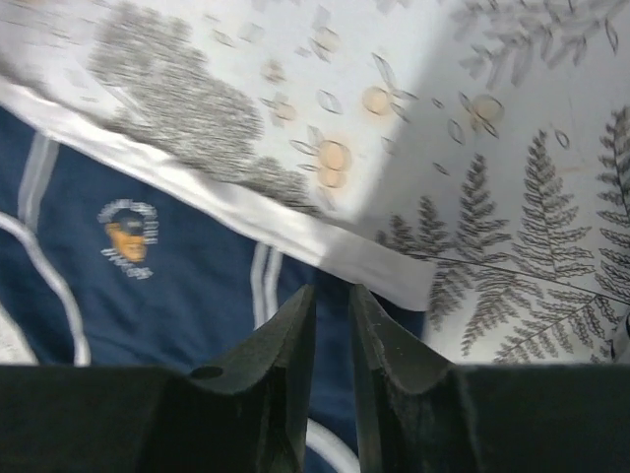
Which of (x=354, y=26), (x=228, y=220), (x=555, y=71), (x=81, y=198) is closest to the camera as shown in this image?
(x=555, y=71)

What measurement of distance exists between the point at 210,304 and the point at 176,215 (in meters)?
0.043

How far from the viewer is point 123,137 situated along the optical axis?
19.5 centimetres

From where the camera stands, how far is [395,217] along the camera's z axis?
0.475 feet

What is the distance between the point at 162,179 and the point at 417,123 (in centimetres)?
11.4

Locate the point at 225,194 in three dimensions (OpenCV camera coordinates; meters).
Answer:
(-0.036, -0.017, 0.174)

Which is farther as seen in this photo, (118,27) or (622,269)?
(118,27)

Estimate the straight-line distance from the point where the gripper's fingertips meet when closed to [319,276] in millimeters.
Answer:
15

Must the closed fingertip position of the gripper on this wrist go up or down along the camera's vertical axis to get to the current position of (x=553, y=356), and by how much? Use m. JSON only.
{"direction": "down", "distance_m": 0.018}

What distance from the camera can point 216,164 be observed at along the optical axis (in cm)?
17.6

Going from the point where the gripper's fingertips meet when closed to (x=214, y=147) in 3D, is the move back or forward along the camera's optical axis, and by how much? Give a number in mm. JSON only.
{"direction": "forward", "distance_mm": 25}

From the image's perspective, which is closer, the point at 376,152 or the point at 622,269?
the point at 622,269

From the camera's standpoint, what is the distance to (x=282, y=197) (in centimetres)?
16.5

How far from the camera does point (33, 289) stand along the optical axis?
0.265 m

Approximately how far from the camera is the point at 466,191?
131 millimetres

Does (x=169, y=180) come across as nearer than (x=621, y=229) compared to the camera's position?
No

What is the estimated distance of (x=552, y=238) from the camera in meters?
0.123

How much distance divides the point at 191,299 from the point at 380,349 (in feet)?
0.427

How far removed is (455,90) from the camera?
0.409 ft

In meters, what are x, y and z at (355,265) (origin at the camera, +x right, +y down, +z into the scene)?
(0.015, 0.010, 0.154)

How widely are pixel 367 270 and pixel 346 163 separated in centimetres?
3.9

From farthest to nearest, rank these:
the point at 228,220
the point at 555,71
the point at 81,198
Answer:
the point at 81,198 → the point at 228,220 → the point at 555,71

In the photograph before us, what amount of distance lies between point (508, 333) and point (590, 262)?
0.112ft

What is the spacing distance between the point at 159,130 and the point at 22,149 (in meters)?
0.101

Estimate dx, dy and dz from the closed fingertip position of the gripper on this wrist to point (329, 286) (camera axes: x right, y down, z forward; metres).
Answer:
(0.000, -0.001, 0.013)

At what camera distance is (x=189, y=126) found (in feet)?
0.581

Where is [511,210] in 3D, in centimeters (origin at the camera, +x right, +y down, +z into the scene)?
(6.0, -0.8, 12.6)
